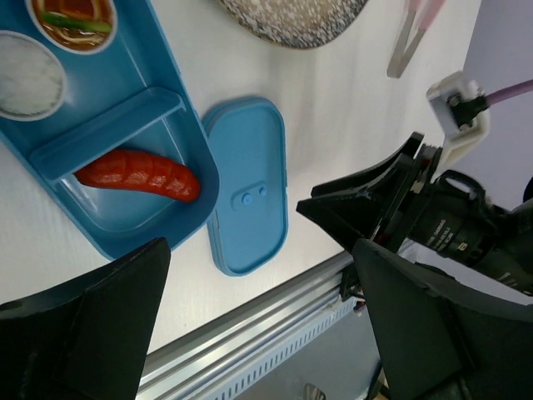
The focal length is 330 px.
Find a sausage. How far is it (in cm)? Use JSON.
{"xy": [138, 172], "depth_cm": 21.9}
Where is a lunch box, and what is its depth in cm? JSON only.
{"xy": [125, 79], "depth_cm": 21.8}
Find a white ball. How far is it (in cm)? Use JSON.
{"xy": [29, 79], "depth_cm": 16.4}
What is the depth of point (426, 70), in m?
0.537
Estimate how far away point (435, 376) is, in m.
0.080
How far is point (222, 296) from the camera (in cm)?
36.5
